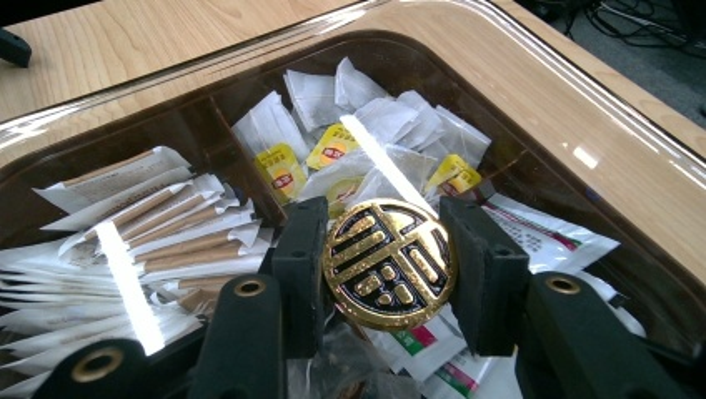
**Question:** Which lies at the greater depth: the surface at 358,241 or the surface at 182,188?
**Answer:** surface at 182,188

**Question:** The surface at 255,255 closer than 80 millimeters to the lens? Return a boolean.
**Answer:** false

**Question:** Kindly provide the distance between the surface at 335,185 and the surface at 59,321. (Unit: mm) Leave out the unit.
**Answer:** 129

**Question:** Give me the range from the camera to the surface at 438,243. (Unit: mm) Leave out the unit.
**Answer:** 91

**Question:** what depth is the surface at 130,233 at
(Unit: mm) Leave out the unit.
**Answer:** 180

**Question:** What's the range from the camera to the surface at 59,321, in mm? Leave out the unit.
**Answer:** 144

